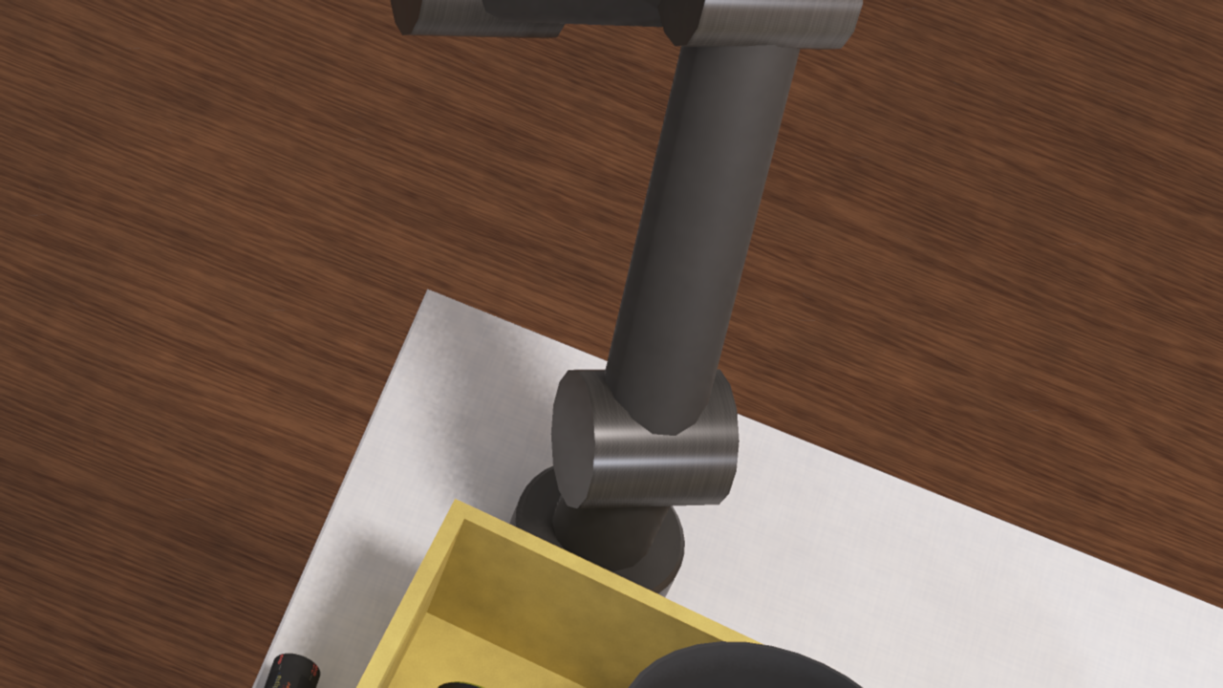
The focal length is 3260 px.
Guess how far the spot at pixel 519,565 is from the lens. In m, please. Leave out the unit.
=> 2.18
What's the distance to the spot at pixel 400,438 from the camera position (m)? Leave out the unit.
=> 2.35
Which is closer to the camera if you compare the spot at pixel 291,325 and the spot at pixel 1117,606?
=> spot at pixel 1117,606
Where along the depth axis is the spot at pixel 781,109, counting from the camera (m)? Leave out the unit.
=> 2.05
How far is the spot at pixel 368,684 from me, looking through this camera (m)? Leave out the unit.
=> 2.07
